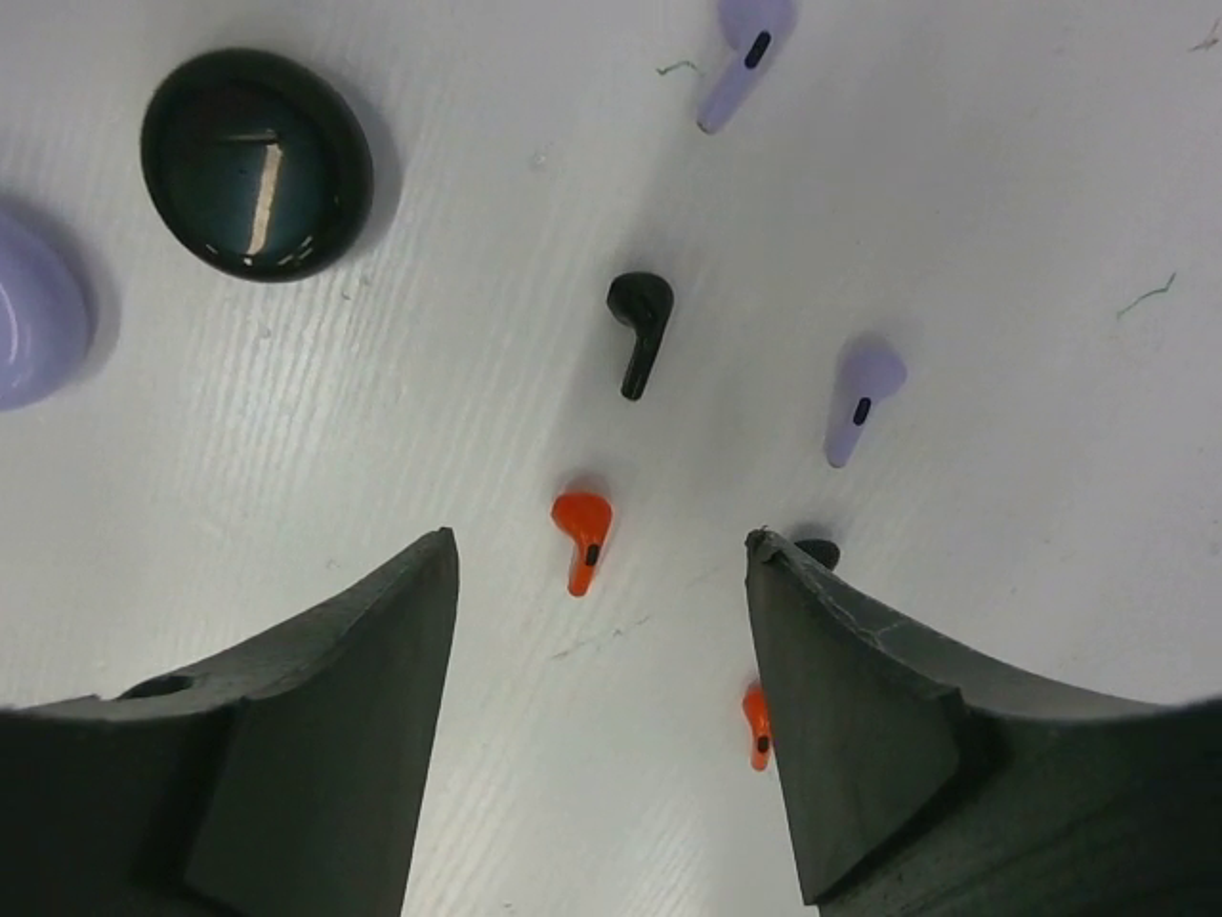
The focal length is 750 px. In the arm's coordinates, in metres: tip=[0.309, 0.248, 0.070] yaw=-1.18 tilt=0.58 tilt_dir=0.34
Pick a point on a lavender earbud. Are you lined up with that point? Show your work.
Lavender earbud: pixel (871, 373)
Spot straight below the gripper: (596, 459)
Offset right in the picture ≈ 0.070 m
Offset up in the picture ≈ 0.025 m
Picture right, in the arm's axes = (cos(yaw), sin(yaw)) = (cos(-1.18), sin(-1.18)) = (0.381, -0.925)
Picture up, in the arm's axes = (-sin(yaw), cos(yaw)) = (0.925, 0.381)
Move = offset right · picture right + offset up · picture up = 0.070 · (0.381, -0.925) + 0.025 · (0.925, 0.381) = (0.050, -0.055) m
New position = tip + move = (0.309, 0.248) + (0.050, -0.055) = (0.359, 0.193) m
Distance to move = √(0.050² + (-0.055)²) = 0.074 m
Lined up (within 0.02 m)? 0.074 ≥ 0.02, so no
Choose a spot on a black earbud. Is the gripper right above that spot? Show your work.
Black earbud: pixel (642, 297)
Spot straight below the gripper: (596, 459)
Offset right in the picture ≈ 0.011 m
Offset up in the picture ≈ 0.044 m
Picture right, in the arm's axes = (cos(yaw), sin(yaw)) = (cos(-1.18), sin(-1.18)) = (0.381, -0.925)
Picture up, in the arm's axes = (-sin(yaw), cos(yaw)) = (0.925, 0.381)
Move = offset right · picture right + offset up · picture up = 0.011 · (0.381, -0.925) + 0.044 · (0.925, 0.381) = (0.045, 0.007) m
New position = tip + move = (0.309, 0.248) + (0.045, 0.007) = (0.354, 0.255) m
Distance to move = √(0.045² + 0.007²) = 0.046 m
Lined up (within 0.02 m)? 0.046 ≥ 0.02, so no
